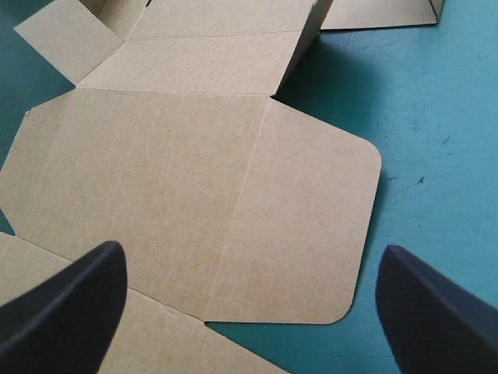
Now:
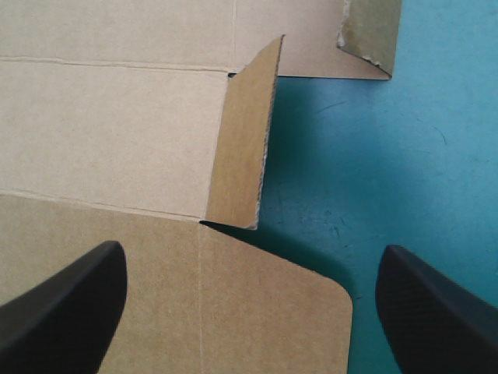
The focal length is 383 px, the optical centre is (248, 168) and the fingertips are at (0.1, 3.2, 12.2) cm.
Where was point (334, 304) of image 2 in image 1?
[364, 159]
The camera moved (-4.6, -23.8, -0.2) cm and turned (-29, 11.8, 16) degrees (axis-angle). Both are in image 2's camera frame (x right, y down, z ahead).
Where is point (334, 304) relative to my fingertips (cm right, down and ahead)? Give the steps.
Match in image 1: (364, 159)
Lens distortion: small
Corrected for the turn = (364, 159) rotated by (29, -11.8, -16) degrees = (256, -76)
Disparity in y = -76 − 304 = -380 px
Pixels from centre = -76 − 168 = -244 px
Depth = (focal length × move down − pixels from centre × move ahead) ÷ disparity = (383 × (-23.8) − (-244) × (-0.2)) ÷ (-380) = (-9115.4 − 48.8) ÷ (-380) = -9164.2 ÷ (-380) = 24.1 cm
Right of the camera ≈ 5.4 cm
Down from the camera ≈ 8.4 cm
Offset = (right, down, depth) − fingertips = (5.4, 8.4, 24.1) − (0.1, 3.2, 12.2) = (5.3, 5.2, 11.9) cm
Would closing now pinch that exact spot? no
